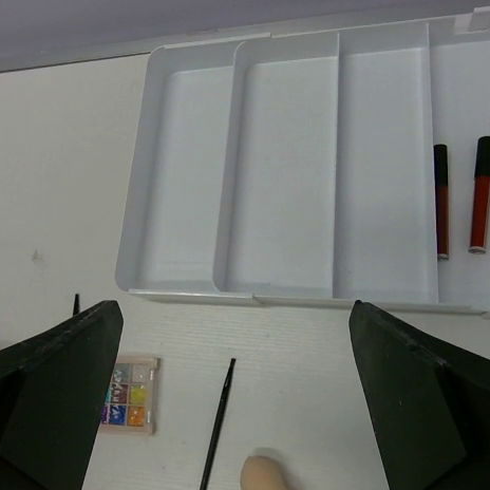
If the colourful palette were pushed to the right in the image, would it end up nearer the photo's centre?
Answer:
Yes.
From the camera's view, to which side is the colourful palette displaced from the gripper, right or left?
Answer:
Left.
